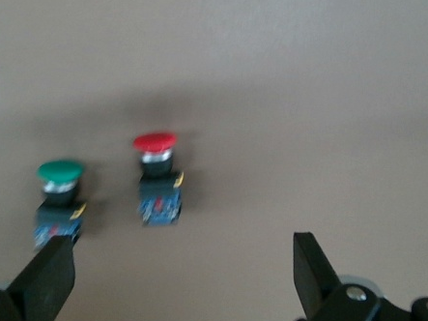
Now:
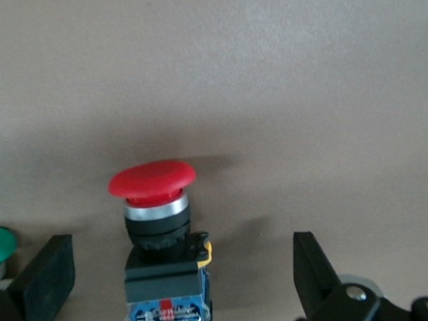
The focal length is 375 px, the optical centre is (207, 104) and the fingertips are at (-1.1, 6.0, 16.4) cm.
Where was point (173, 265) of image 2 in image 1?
[163, 182]
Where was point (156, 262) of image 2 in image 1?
[155, 179]
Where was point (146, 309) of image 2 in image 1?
[148, 204]
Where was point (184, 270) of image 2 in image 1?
[168, 186]
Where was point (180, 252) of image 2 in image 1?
[167, 176]
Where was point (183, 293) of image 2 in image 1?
[167, 197]
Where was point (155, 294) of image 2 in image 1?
[153, 196]
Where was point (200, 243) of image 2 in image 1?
[176, 175]
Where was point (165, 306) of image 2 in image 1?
[157, 203]
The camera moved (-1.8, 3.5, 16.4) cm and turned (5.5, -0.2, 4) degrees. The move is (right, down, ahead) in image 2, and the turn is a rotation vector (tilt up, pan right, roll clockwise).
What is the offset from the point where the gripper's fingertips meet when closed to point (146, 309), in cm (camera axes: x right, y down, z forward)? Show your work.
Same point in image 1: (148, 204)
Lens distortion: small
Without the rotation = (148, 204) rotated by (-5.5, 0.2, -4) degrees = (156, 248)
Shift in y = 248 − 309 = -61 px
Pixels from centre = 248 − 104 = 144 px
Depth = (focal length × move down − pixels from centre × move ahead) / shift = (375 × 3.5 − 144 × 16.4) / (-61) = (1312.5 − 2361.6) / (-61) = -1049.1 / (-61) = 17.2 cm
Right of the camera = (x − centre x) × depth / focal length = (146 − 207) × 17.2 / 375 = -2.8 cm
Down from the camera = (y − centre y) × depth / focal length = (309 − 104) × 17.2 / 375 = 9.4 cm
From the fingertips = (right, down, depth) − fingertips = (-2.8, 9.4, 17.2) − (-1.1, 6.0, 16.4) = (-1.7, 3.4, 0.8) cm
Is that point where the fingertips would close? no
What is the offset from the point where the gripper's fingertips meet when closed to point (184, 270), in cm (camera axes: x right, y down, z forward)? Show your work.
Same point in image 1: (168, 186)
Lens distortion: small
Without the rotation = (168, 186) rotated by (-5.5, 0.2, -4) degrees = (176, 227)
Shift in y = 227 − 270 = -43 px
Pixels from centre = 227 − 104 = 123 px
Depth = (focal length × move down − pixels from centre × move ahead) / shift = (375 × 3.5 − 123 × 16.4) / (-43) = (1312.5 − 2017.2) / (-43) = -704.7 / (-43) = 16.4 cm
Right of the camera = (x − centre x) × depth / focal length = (184 − 207) × 16.4 / 375 = -1.0 cm
Down from the camera = (y − centre y) × depth / focal length = (270 − 104) × 16.4 / 375 = 7.3 cm
From the fingertips = (right, down, depth) − fingertips = (-1.0, 7.3, 16.4) − (-1.1, 6.0, 16.4) = (0.1, 1.3, 0.0) cm
Is that point where the fingertips would close? maybe
